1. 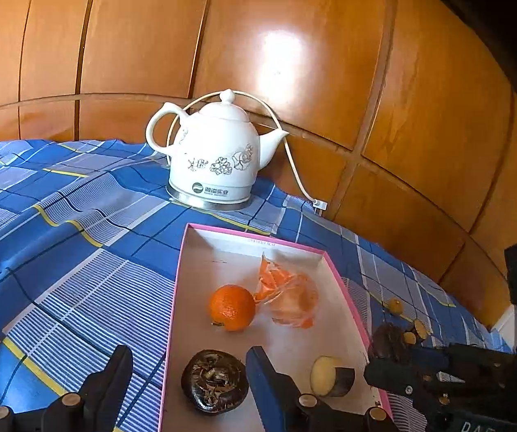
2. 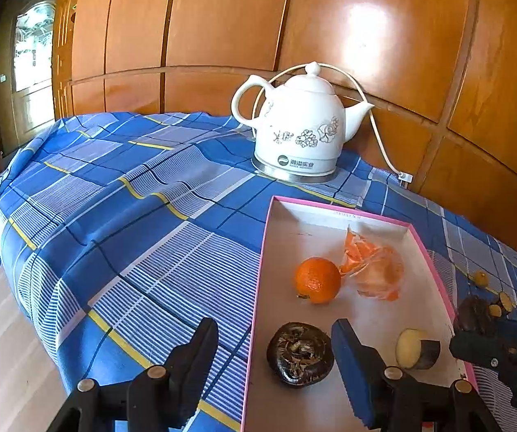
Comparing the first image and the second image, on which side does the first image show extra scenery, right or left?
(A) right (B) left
A

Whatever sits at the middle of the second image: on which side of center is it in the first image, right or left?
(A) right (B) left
B

